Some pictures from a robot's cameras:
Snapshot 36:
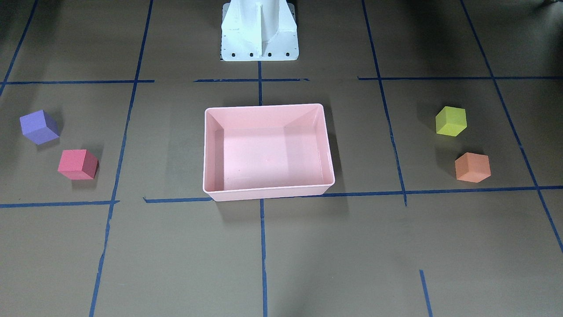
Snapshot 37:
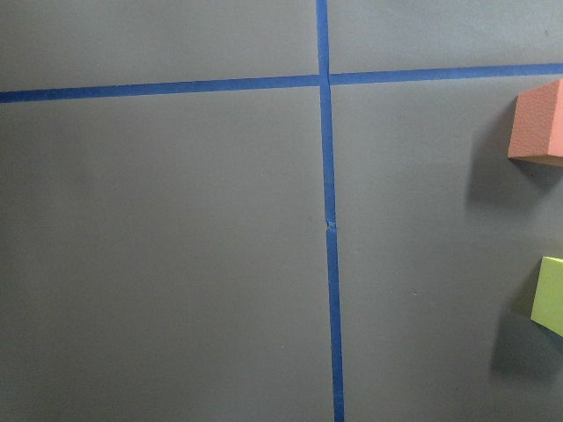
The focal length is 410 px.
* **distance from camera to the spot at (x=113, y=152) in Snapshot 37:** 37.7 centimetres
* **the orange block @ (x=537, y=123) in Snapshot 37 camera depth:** 33.8 centimetres
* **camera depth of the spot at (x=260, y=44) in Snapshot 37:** 37.2 centimetres
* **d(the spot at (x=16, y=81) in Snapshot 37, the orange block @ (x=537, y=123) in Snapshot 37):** 45.9 centimetres
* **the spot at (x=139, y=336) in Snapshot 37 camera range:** 38.9 centimetres
